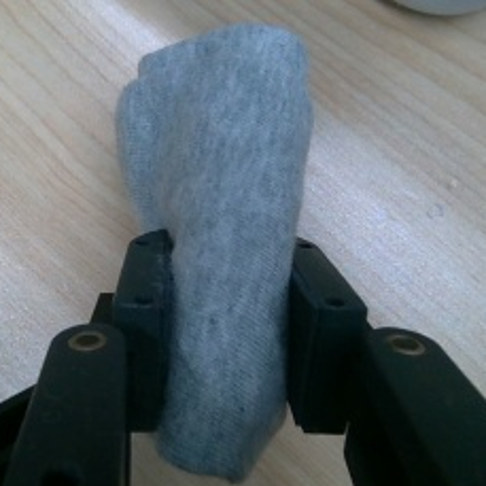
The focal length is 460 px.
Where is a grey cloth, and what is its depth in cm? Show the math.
Pixel: (215, 117)
Opposite edges: (214, 32), (214, 474)
Size in pixels = 474 − 32 = 442 px
Physical size ≈ 7.9 cm
Distance from the camera = focal length × physical size / size in pixels = 460 × 7.9 / 442 = 8.2 cm
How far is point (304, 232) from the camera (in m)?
0.132
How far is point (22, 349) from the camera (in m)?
0.125
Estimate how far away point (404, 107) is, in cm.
13.7
